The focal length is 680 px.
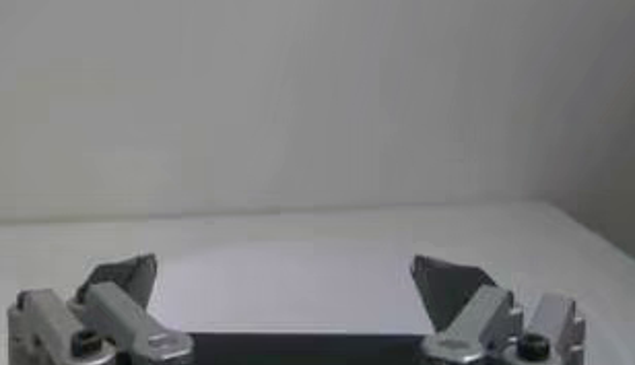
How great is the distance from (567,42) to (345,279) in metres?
0.377

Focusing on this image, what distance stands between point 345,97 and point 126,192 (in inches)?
9.85

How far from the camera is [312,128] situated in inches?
27.70

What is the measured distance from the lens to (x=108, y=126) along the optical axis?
0.684 m

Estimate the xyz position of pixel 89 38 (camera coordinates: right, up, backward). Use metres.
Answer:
(-0.233, 0.146, -0.659)

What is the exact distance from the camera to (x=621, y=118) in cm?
73.4

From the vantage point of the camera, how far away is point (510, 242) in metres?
0.618

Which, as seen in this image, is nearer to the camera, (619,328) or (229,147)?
(619,328)

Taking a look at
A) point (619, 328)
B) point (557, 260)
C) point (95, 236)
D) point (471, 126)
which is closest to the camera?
point (619, 328)

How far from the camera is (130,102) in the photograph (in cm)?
68.0

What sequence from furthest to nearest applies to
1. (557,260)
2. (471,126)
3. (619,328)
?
1. (471,126)
2. (557,260)
3. (619,328)

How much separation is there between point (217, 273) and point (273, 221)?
200 mm

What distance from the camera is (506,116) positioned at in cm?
72.0

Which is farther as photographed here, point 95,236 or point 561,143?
point 561,143

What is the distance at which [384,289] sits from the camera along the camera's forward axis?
498 mm

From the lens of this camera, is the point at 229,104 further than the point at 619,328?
Yes

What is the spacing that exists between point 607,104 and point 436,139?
0.598ft

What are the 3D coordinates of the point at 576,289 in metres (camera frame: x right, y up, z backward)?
(0.185, -0.076, -0.518)

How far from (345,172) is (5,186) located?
36.0 centimetres

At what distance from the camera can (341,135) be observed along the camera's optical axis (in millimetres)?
708

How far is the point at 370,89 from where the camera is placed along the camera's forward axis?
69.9cm

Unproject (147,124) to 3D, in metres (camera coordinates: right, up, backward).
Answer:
(-0.178, 0.060, -0.687)

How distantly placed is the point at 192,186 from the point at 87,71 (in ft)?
0.531
